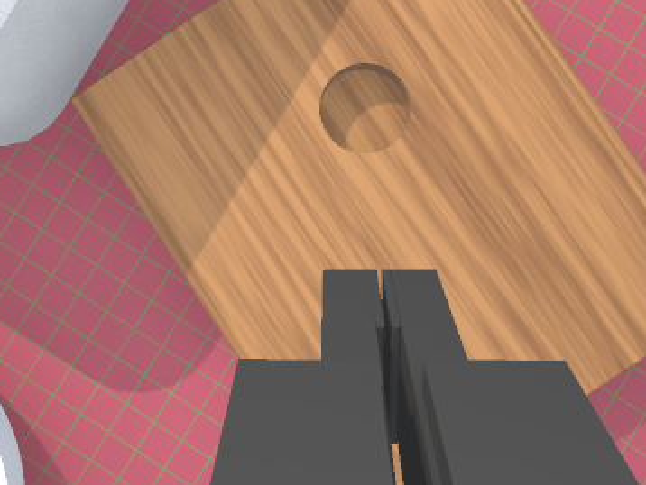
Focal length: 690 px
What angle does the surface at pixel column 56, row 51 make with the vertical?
0°.
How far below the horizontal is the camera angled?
88°.
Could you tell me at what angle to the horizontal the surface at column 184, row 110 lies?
0°.
